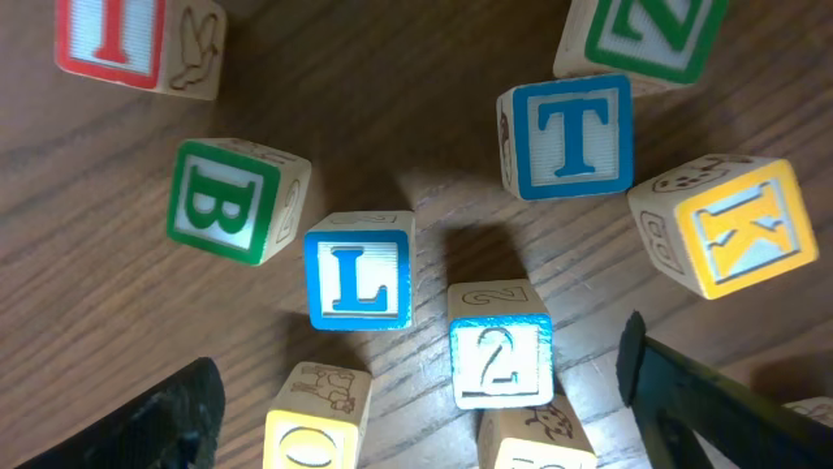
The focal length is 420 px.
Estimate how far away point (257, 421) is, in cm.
16.6
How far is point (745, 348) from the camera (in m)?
0.149
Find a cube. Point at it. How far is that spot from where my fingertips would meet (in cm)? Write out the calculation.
Where the fingertips would meet: at (411, 387), depth ≈ 9.5 cm
Cube: at (719, 210), depth ≈ 11.0 cm
Forward = object depth - fingertip depth = 11.0 - 9.5 = 1.5 cm
Right of the fingertips ≈ 8.1 cm
Down from the fingertips ≈ -4.1 cm
Straight-line distance = sqrt(forward^2 + right^2 + down^2) = sqrt(1.5^2 + 8.1^2 + (-4.1)^2) = 9.2 cm
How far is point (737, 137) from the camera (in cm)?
13.4
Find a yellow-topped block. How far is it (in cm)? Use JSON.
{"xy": [316, 417], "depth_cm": 13.1}
